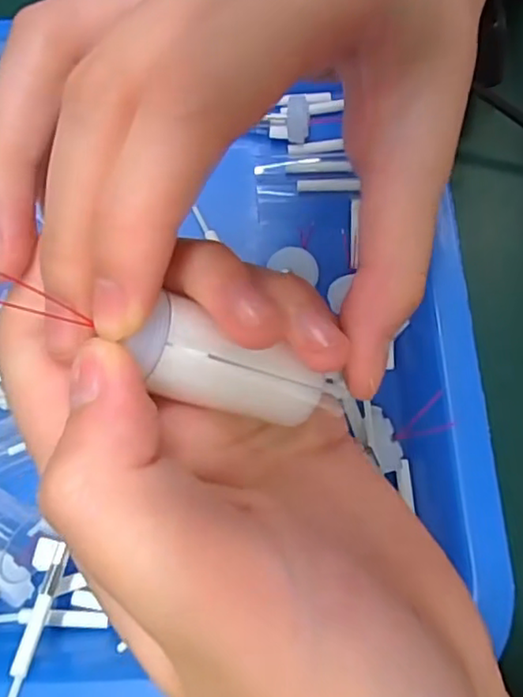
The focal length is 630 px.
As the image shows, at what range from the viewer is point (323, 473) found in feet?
0.49

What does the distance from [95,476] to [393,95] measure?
9.8 centimetres

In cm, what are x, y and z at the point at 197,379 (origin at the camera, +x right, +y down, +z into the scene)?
(-1.2, 0.5, 12.8)

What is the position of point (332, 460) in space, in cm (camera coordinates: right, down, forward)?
(1.7, 2.4, 15.4)

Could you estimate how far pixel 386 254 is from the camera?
0.457ft

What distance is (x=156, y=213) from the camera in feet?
0.34

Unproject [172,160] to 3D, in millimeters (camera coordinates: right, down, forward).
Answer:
(-14, -31, 99)

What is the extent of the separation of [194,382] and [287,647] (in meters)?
0.05

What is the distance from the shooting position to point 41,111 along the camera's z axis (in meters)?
0.11

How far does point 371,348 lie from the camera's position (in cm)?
13.9

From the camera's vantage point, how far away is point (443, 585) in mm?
141

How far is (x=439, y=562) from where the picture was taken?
5.71 inches

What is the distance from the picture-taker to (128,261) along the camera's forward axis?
10.5 centimetres

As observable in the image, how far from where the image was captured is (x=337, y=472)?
0.501 ft
